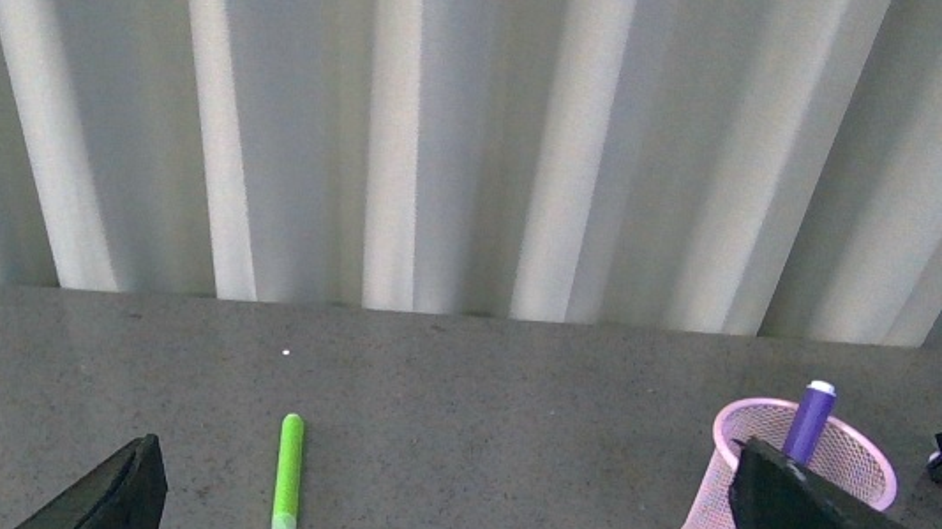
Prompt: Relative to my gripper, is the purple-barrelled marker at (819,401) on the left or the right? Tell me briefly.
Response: Relative to my fingers, the purple-barrelled marker at (819,401) is on my right.

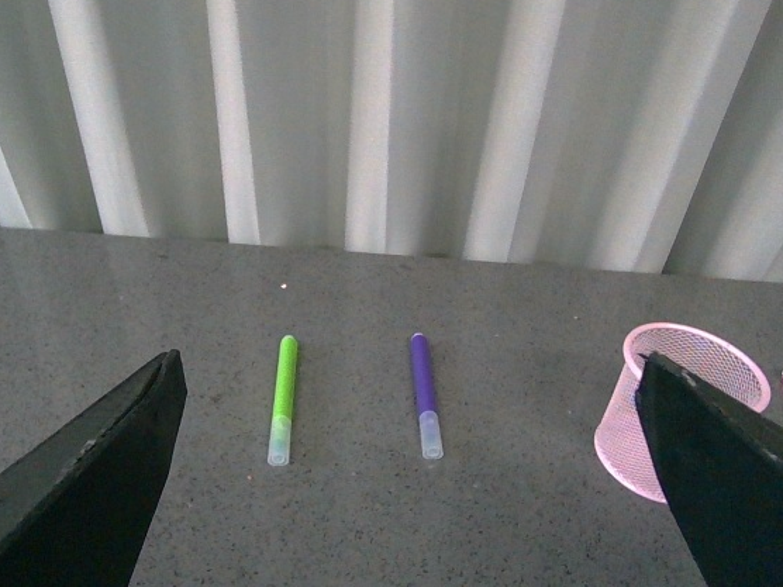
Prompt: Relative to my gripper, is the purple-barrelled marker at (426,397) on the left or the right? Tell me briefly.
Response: Relative to my fingers, the purple-barrelled marker at (426,397) is on my right.

